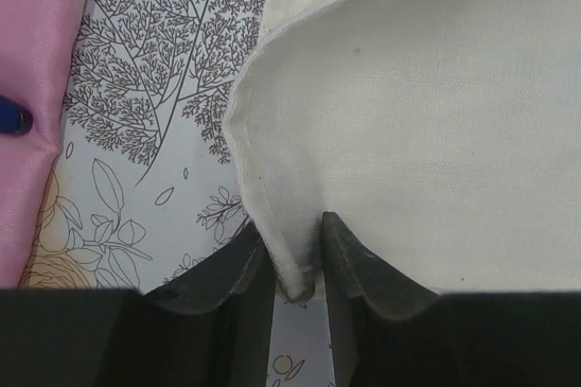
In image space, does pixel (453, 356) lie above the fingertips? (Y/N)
N
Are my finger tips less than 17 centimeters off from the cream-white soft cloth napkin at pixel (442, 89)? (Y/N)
Y
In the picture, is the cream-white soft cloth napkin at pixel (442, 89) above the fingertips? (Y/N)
Y
